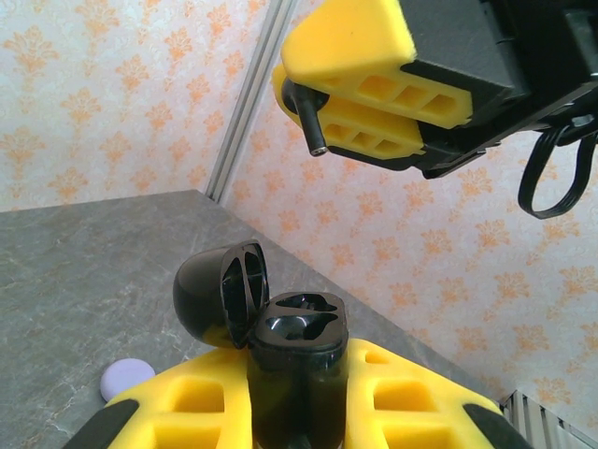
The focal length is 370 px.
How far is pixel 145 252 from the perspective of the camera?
560 millimetres

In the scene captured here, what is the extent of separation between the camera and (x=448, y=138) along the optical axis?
0.502 ft

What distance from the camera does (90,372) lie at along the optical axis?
35.5cm

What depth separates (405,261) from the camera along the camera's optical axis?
0.702 metres

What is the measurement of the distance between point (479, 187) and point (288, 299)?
2.052 ft

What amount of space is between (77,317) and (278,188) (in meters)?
0.495

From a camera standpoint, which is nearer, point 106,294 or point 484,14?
point 484,14

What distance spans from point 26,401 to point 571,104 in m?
0.426

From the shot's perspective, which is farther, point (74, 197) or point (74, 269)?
point (74, 197)

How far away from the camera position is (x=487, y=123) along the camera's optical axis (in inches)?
5.45

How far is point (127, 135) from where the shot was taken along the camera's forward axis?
0.619 metres

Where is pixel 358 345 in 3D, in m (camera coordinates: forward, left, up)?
(0.083, -0.014, -0.027)

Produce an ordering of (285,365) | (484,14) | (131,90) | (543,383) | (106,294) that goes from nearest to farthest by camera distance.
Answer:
(285,365)
(484,14)
(106,294)
(131,90)
(543,383)

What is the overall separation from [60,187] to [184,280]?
0.604m

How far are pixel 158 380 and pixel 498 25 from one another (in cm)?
14.4

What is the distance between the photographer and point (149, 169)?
698 mm

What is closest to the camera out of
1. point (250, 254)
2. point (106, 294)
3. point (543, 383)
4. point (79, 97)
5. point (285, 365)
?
point (285, 365)

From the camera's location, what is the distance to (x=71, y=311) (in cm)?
40.9

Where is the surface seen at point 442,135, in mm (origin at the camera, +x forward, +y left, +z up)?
(151, -61, 37)

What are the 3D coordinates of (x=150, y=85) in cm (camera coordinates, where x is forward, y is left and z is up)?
(60.5, 23.8, 23.1)

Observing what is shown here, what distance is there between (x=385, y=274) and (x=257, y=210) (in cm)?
32.1

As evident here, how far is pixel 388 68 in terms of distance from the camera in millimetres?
106

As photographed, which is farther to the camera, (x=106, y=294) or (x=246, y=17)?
(x=246, y=17)
